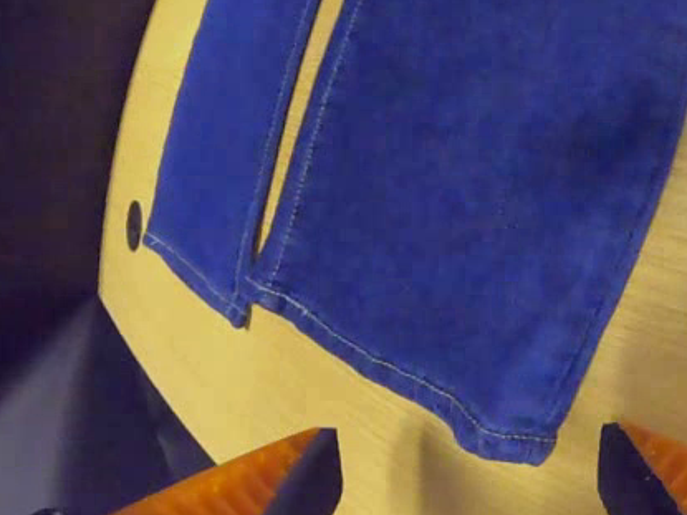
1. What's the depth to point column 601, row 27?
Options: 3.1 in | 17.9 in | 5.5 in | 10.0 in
5.5 in
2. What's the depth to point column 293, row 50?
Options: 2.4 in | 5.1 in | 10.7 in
10.7 in
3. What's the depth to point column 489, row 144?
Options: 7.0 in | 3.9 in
7.0 in
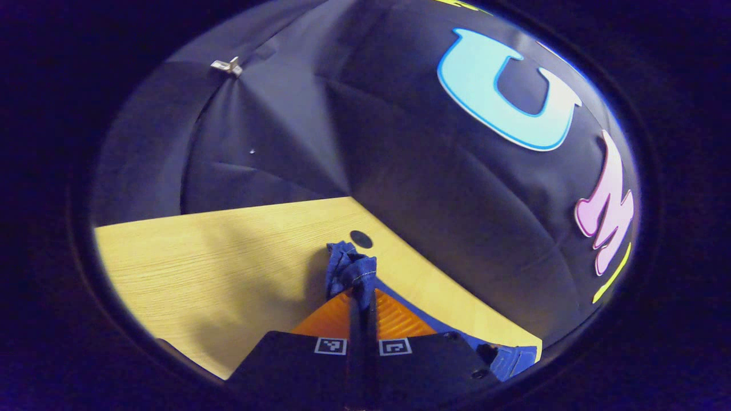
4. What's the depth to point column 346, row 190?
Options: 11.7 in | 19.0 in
19.0 in
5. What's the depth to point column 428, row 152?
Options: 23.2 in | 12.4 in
12.4 in
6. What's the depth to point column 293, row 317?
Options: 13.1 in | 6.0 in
6.0 in
